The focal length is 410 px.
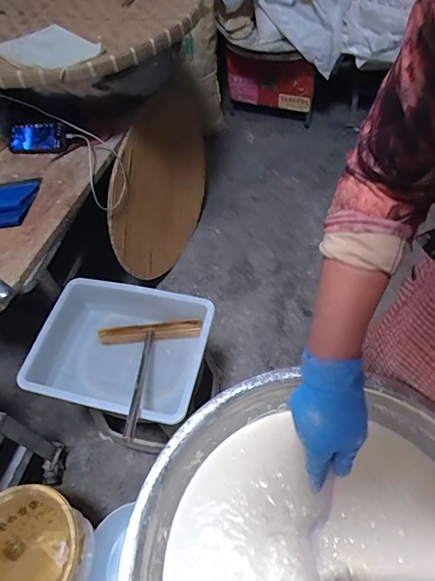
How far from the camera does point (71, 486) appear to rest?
1.11 metres

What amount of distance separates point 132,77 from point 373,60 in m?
0.98

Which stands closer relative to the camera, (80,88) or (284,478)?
(284,478)

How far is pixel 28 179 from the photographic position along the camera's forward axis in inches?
40.54

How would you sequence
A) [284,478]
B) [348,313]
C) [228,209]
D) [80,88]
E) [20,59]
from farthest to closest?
[228,209] > [20,59] > [80,88] > [284,478] > [348,313]

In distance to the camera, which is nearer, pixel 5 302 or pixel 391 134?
pixel 391 134

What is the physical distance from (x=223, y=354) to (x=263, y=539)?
2.297ft

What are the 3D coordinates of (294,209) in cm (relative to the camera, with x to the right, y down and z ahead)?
(30.4, -32.0, 160.4)

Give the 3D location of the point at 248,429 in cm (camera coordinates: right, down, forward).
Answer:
(5.4, 24.2, 71.9)

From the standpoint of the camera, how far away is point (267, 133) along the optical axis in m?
1.84

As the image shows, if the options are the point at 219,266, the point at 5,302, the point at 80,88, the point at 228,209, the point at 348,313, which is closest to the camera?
the point at 348,313

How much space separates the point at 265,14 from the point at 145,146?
81.9cm

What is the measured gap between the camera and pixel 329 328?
413 millimetres

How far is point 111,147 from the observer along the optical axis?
41.64 inches

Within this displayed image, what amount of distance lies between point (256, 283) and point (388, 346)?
32.94 inches

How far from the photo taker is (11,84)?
0.92m

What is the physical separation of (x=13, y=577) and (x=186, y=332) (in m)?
0.62

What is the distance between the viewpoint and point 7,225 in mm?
928

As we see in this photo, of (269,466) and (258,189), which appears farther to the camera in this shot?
(258,189)

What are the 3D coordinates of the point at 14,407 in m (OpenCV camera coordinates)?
(-0.608, 0.349, 1.234)

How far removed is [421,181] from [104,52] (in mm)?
888

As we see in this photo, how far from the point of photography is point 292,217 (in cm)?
158.0

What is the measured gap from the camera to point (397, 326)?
24.08 inches
